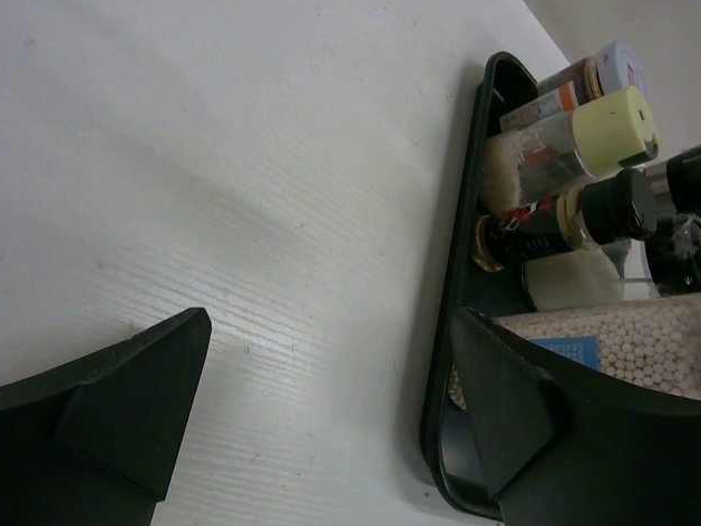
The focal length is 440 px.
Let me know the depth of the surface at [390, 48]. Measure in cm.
29.8 cm
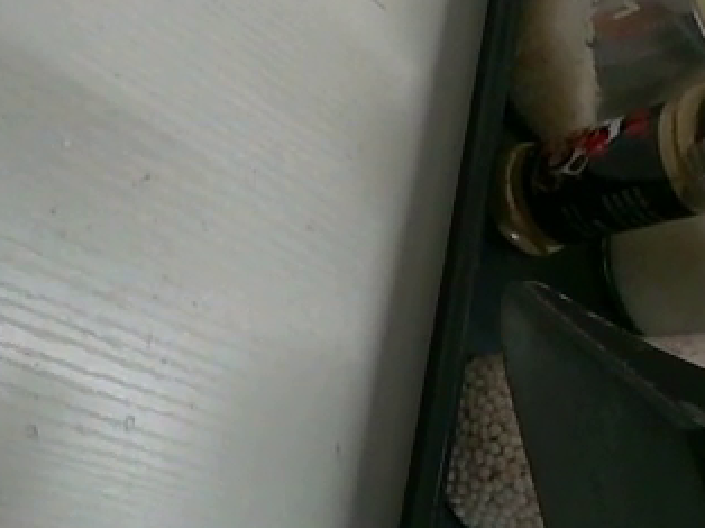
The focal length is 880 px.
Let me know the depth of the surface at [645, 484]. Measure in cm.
9.7 cm
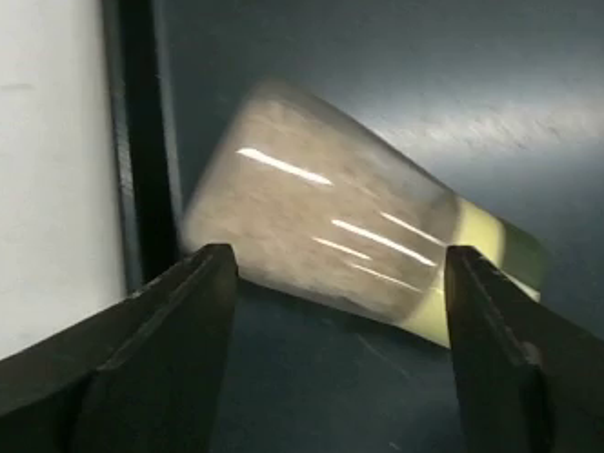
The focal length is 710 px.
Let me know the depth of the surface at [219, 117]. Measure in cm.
26.2 cm
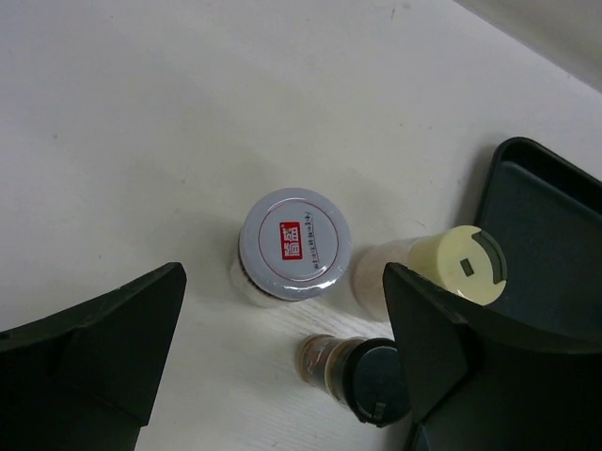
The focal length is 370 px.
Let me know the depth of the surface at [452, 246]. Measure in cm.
20.6 cm
